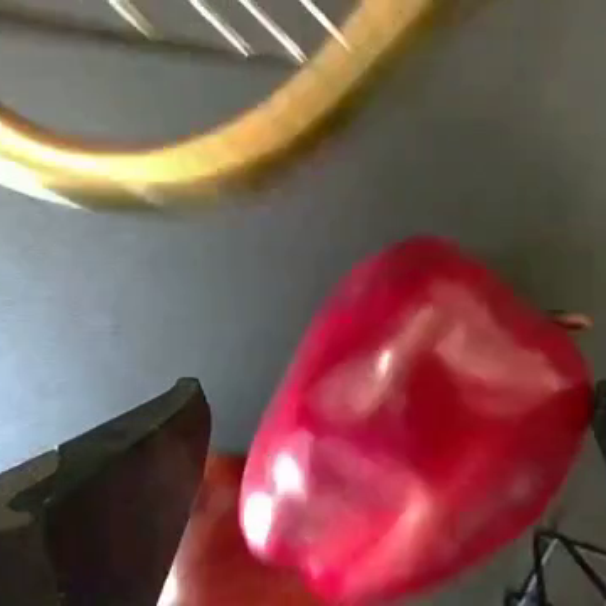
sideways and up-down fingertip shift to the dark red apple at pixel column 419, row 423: Right: 0.2 cm; down: 0.1 cm
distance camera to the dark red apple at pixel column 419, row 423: 10.5 cm
